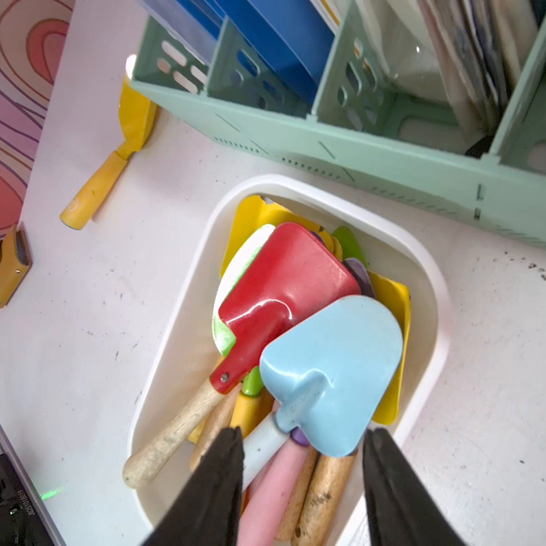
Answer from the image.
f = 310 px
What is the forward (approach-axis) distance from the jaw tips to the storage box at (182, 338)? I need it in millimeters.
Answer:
122
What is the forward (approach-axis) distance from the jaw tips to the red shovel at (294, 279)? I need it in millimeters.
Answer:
102
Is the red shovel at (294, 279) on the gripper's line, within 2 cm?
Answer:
yes
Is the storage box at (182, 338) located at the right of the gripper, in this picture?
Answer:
no
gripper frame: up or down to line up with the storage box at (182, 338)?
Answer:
down
